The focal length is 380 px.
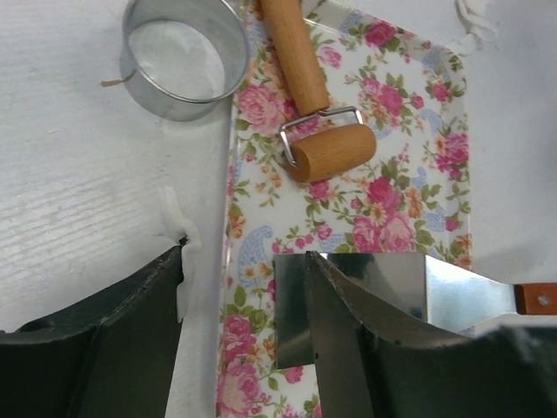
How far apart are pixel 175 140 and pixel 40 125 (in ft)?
0.235

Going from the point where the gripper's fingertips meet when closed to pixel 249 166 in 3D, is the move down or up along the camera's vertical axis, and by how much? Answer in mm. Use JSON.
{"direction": "up", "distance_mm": 46}

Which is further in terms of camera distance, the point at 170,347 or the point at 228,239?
the point at 228,239

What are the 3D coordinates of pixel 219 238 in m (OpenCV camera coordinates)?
(-0.036, 0.018, 0.229)

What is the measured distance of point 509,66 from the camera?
0.403 meters

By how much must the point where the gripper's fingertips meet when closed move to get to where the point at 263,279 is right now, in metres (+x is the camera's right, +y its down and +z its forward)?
(0.003, 0.026, 0.089)

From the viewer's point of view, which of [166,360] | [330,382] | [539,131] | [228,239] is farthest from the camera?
[539,131]

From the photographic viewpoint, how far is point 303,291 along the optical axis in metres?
0.246

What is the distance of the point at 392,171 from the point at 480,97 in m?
0.149

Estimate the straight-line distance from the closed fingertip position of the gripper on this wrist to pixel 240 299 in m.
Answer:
0.090

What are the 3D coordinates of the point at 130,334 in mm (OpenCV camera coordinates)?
(-34, 28, 83)

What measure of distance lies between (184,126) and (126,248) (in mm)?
81

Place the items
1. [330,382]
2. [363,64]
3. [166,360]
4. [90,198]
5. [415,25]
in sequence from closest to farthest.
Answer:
[330,382] < [166,360] < [90,198] < [363,64] < [415,25]

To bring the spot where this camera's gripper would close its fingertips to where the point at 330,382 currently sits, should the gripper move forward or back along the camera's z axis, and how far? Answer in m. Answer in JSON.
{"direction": "back", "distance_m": 0.055}

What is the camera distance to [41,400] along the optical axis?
0.054 meters

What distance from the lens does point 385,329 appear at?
0.074m

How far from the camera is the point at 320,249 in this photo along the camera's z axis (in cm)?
25.9

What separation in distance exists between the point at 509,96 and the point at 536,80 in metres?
0.059

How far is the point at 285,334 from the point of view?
0.237 metres

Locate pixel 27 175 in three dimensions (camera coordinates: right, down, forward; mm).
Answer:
(-129, -17, 185)

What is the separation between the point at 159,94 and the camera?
20.0 cm

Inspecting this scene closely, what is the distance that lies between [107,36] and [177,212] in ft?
0.360

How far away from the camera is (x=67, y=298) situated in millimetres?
186

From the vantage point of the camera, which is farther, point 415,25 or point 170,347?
point 415,25

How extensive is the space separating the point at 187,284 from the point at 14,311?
0.087 m

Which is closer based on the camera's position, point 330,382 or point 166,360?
point 330,382

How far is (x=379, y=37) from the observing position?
307mm
